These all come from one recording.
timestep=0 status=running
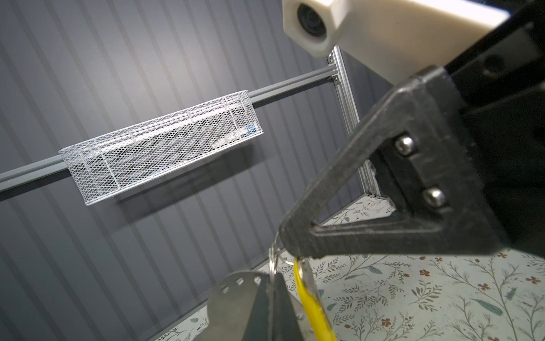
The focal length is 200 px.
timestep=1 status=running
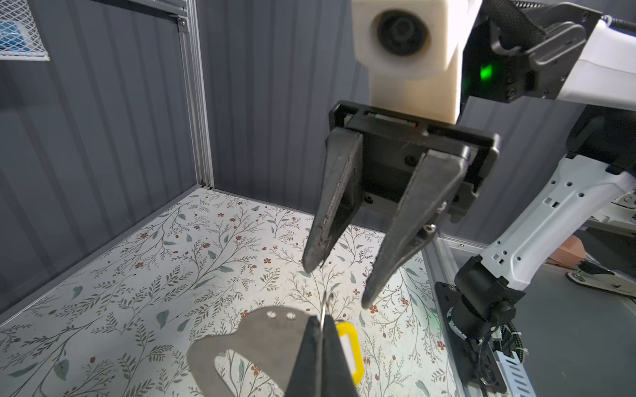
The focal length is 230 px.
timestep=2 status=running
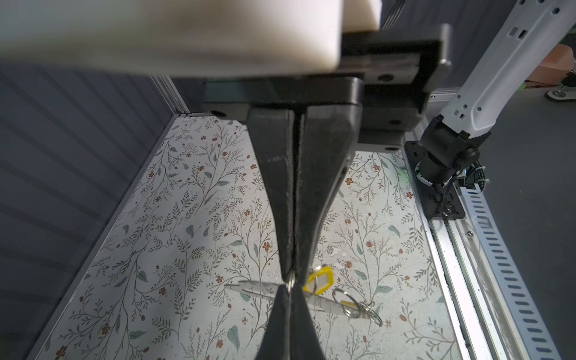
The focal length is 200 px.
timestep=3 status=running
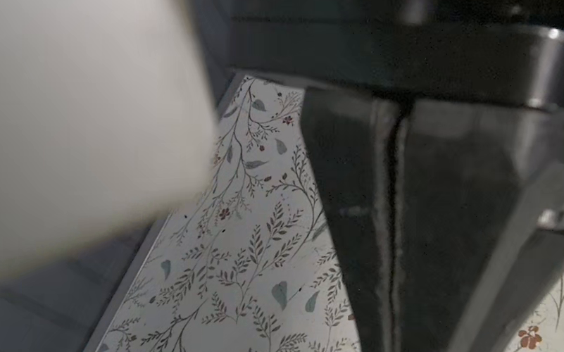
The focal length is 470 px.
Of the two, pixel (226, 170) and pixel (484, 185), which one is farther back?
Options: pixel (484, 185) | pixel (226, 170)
pixel (226, 170)
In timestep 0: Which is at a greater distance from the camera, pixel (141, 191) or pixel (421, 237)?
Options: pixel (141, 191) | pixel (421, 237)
pixel (141, 191)
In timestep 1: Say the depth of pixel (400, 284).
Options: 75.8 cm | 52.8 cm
52.8 cm
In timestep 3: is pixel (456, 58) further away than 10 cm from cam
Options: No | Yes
No
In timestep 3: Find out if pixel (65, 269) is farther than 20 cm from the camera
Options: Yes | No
Yes
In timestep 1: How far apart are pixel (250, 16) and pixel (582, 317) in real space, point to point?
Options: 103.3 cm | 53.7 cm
103.3 cm
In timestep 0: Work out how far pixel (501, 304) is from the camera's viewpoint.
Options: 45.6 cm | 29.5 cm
29.5 cm
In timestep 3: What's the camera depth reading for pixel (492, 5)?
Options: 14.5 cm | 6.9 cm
6.9 cm
